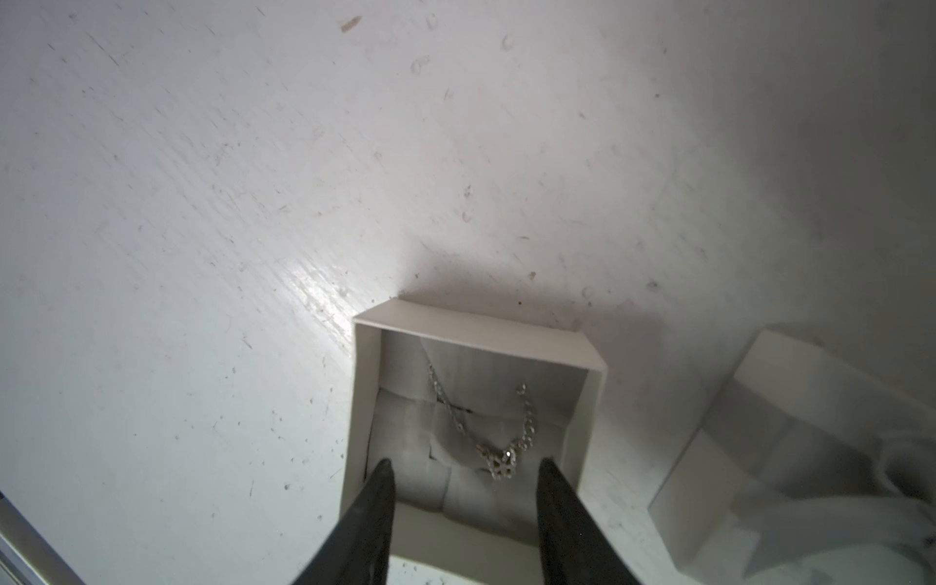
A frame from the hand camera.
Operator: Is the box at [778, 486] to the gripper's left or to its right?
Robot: right
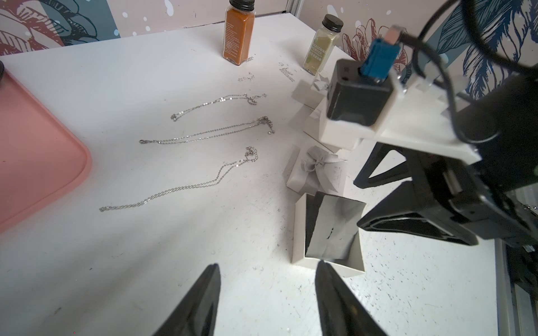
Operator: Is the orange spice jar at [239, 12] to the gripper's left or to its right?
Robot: left
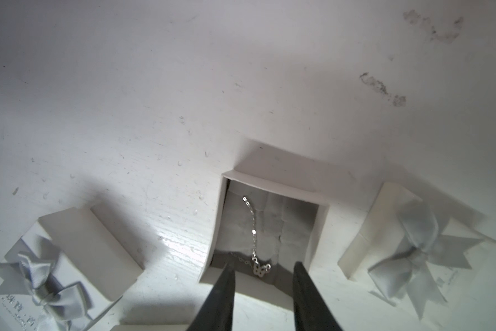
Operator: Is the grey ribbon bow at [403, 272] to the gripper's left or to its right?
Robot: right
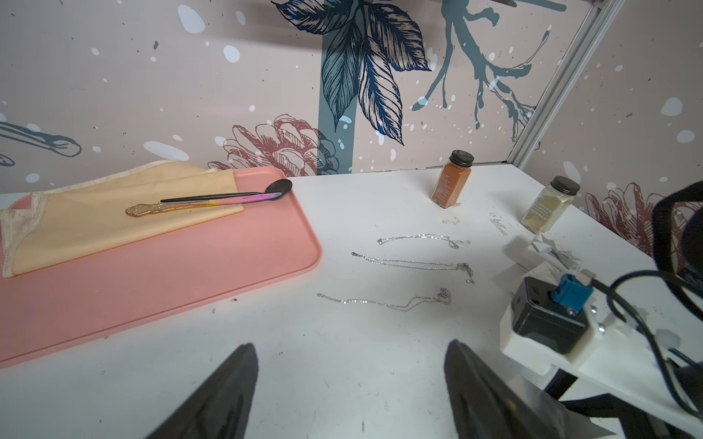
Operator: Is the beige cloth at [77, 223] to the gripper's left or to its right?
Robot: left
